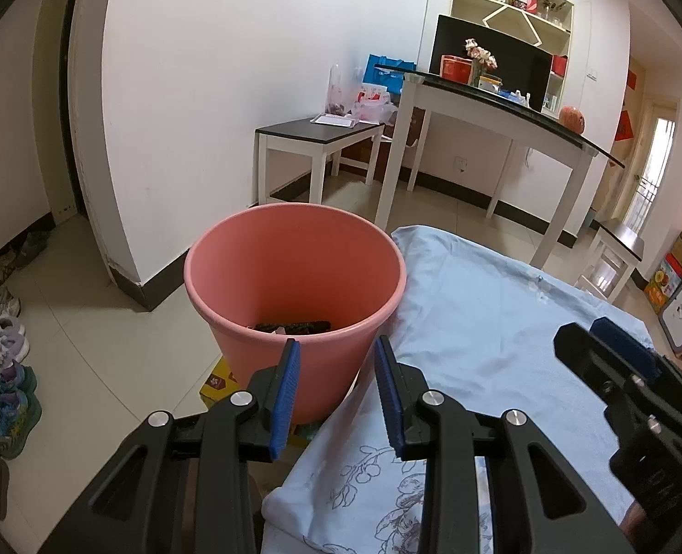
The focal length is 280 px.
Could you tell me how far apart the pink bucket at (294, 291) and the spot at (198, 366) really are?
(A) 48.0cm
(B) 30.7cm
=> (A) 48.0cm
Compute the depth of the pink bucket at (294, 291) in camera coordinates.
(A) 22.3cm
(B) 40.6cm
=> (B) 40.6cm
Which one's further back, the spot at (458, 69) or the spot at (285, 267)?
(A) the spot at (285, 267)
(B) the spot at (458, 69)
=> (B) the spot at (458, 69)
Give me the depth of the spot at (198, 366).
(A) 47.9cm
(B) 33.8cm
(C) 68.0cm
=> (C) 68.0cm
